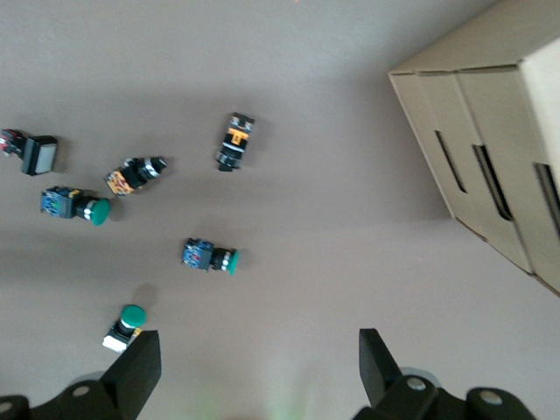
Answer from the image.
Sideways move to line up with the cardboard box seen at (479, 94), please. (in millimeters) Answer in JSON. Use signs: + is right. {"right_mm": 166}
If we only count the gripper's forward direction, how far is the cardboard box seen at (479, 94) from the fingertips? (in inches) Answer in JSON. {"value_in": 4.5}
